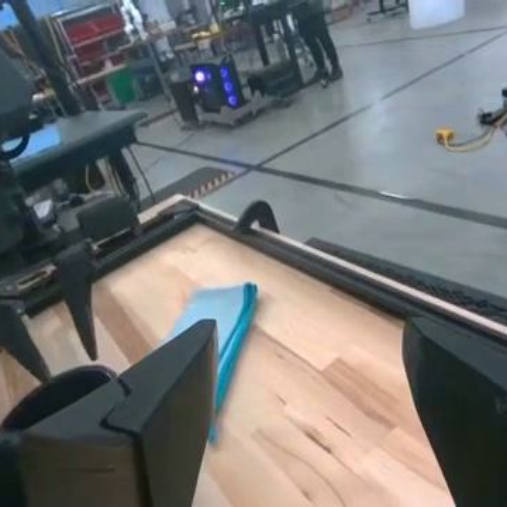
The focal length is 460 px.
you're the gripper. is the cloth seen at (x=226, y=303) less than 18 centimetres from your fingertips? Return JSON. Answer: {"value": false}
